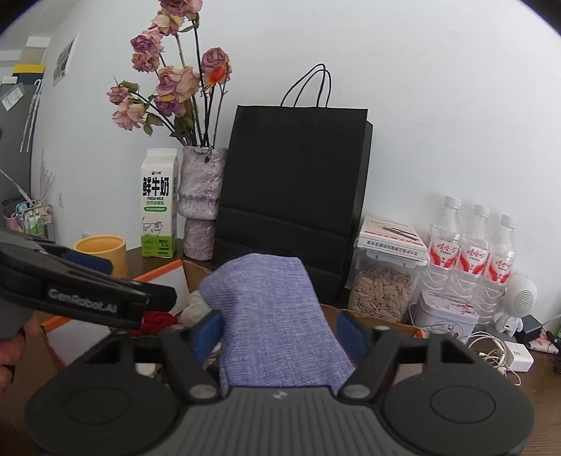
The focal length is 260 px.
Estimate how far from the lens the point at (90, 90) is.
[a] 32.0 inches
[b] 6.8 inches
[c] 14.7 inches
a
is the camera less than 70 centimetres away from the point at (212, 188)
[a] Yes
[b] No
a
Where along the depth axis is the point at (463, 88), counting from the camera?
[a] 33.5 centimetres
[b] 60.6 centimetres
a
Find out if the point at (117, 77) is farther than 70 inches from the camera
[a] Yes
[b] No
b
